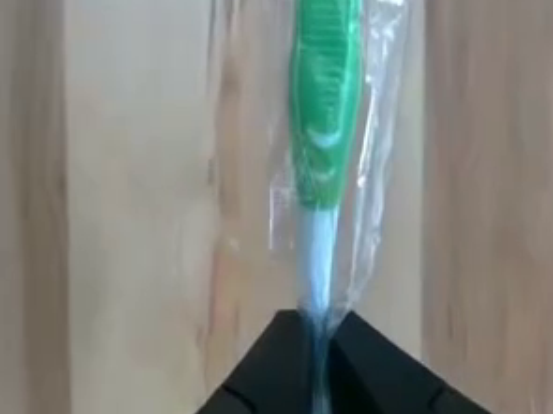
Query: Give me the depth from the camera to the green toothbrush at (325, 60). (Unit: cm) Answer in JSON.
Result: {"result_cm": 10.1}
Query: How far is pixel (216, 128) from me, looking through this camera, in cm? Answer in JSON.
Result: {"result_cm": 14.7}
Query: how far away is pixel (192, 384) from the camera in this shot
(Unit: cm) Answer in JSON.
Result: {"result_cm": 14.9}
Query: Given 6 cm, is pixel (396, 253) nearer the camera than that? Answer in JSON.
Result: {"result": false}
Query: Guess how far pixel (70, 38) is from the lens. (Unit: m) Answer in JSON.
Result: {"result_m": 0.149}
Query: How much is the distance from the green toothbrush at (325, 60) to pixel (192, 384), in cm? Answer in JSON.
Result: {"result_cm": 8.8}
